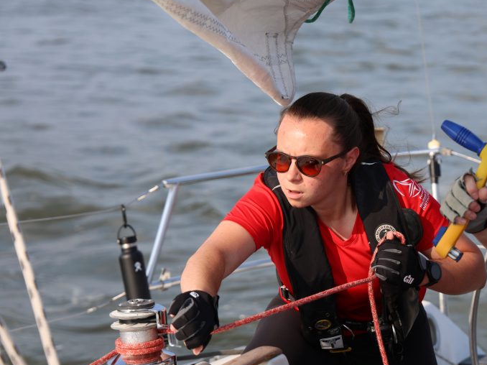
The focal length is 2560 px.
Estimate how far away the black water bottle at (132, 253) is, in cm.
644.7
